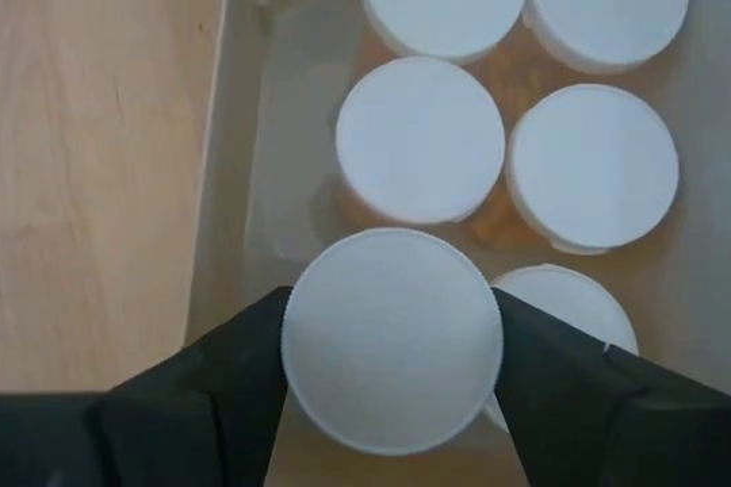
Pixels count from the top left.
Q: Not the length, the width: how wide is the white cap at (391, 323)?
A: Probably around 43 millimeters.
